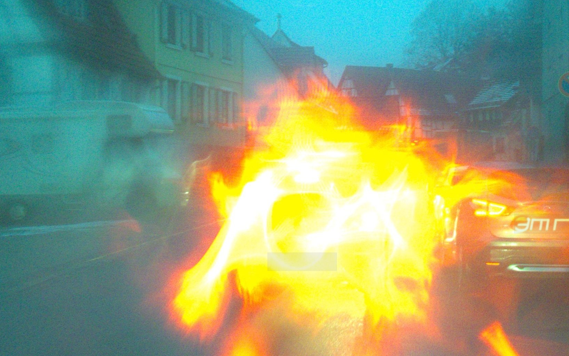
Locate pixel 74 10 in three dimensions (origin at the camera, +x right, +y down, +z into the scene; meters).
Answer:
(-6.64, -5.25, 37.62)

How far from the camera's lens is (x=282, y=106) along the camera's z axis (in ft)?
227

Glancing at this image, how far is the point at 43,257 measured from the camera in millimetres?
17539

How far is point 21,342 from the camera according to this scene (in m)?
9.87

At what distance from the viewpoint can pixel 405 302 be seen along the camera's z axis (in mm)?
11813

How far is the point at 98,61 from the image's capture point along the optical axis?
3717 cm

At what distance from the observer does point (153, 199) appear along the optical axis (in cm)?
2929

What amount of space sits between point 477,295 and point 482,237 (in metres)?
0.64

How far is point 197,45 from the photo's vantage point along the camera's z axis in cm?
4600

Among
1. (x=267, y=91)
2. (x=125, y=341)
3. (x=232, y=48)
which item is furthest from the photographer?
(x=267, y=91)

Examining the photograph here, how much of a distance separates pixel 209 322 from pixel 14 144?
63.0 feet

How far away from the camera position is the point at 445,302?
1320cm

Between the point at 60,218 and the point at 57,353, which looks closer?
the point at 57,353

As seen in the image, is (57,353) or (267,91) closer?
(57,353)

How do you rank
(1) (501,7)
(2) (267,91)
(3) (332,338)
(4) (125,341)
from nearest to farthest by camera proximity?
(4) (125,341), (3) (332,338), (1) (501,7), (2) (267,91)

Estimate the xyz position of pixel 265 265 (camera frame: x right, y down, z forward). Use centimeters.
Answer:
(-18, 87, 1184)

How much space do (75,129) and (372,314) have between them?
18818mm

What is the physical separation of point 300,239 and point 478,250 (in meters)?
2.43

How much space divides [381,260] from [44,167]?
19.1 metres

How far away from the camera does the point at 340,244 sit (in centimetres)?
1180

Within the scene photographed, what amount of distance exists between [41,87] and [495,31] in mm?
14771

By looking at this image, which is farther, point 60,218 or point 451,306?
point 60,218

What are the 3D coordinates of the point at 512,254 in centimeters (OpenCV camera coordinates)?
(251, 84, 1307)
